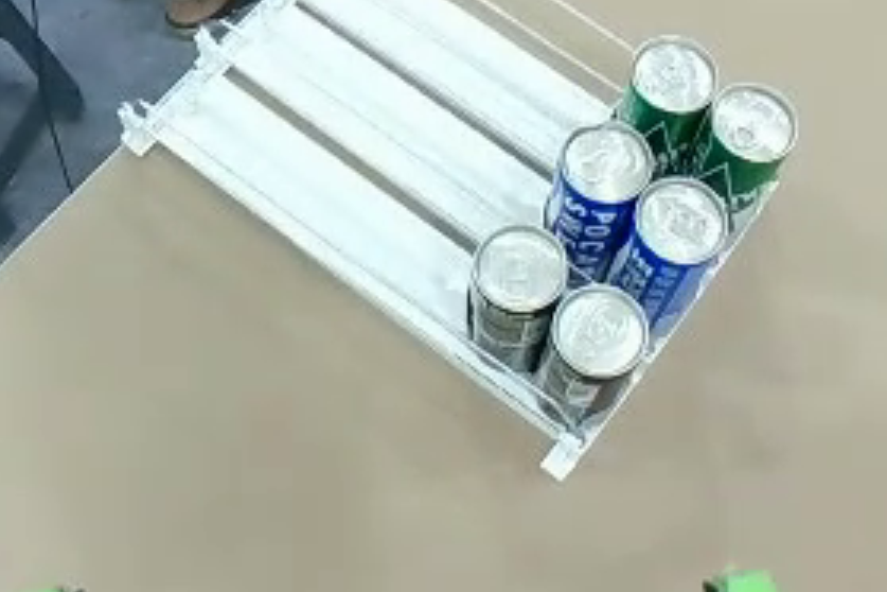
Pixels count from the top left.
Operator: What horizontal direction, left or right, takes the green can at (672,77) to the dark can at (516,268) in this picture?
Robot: Left.
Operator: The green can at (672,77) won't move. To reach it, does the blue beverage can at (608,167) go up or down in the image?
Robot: Up.
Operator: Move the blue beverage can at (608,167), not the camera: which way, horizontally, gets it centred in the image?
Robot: Left.
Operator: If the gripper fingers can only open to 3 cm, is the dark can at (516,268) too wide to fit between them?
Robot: Yep.
